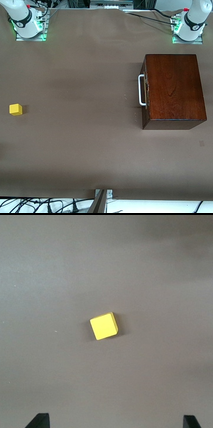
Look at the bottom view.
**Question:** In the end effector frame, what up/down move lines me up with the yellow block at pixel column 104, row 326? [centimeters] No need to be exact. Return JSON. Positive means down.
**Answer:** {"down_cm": -5}

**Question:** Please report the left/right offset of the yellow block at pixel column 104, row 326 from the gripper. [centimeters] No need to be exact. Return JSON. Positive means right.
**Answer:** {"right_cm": -5}

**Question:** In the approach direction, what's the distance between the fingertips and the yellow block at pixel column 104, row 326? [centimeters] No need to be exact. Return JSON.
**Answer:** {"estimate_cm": 35}

